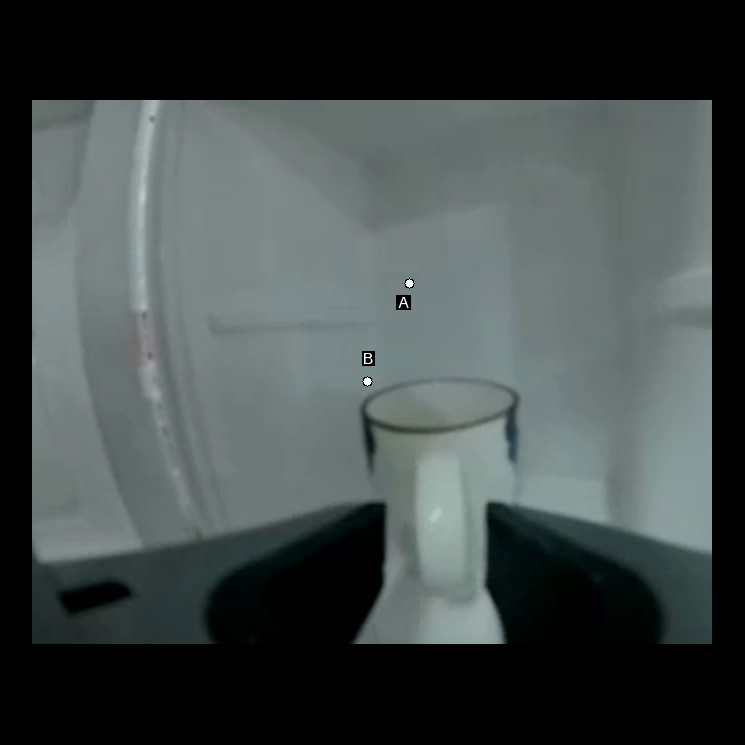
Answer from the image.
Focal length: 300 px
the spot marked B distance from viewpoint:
25.5 cm
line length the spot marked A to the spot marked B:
8.8 cm
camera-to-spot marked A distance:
23.1 cm
